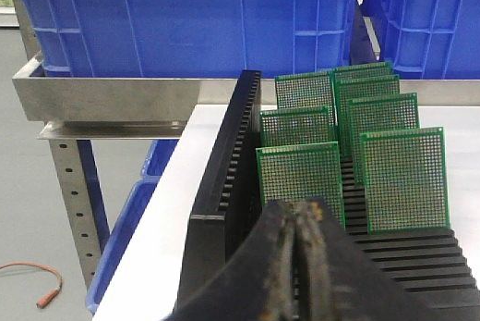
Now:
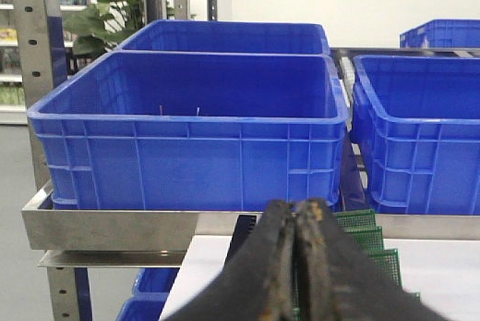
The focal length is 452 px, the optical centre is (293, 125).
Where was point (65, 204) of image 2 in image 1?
[57, 72]
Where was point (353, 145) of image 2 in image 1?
[364, 18]
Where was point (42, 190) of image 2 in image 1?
[34, 59]
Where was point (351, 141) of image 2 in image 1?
[362, 13]
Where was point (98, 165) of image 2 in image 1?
[87, 26]
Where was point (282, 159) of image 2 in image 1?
[288, 19]
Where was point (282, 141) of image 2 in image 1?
out of view
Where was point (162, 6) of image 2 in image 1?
out of view
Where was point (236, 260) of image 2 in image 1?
on the gripper
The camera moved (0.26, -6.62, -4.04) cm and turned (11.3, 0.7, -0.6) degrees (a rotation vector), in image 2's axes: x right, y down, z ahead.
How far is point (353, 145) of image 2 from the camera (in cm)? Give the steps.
Match in image 1: (364, 18)
Lens distortion: small
Corrected for the turn = (364, 18) rotated by (-11.3, -0.7, 0.6) degrees = (357, 110)
Shift in y = 110 - 145 = -35 px
Pixels from centre = 110 - 125 = -15 px
Depth = (focal length * move down - pixels from centre * move ahead) / shift = (452 * (-6.62) - (-15) * (-4.04)) / (-35) = (-2992.24 - 60.6) / (-35) = -3052.84 / (-35) = 87.2 cm
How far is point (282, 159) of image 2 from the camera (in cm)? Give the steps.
Match in image 1: (288, 19)
Lens distortion: small
Corrected for the turn = (288, 19) rotated by (-11.3, -0.7, 0.6) degrees = (283, 110)
Shift in y = 110 - 159 = -49 px
Pixels from centre = 110 - 125 = -15 px
Depth = (focal length * move down - pixels from centre * move ahead) / shift = (452 * (-6.62) - (-15) * (-4.04)) / (-49) = (-2992.24 - 60.6) / (-49) = -3052.84 / (-49) = 62.3 cm
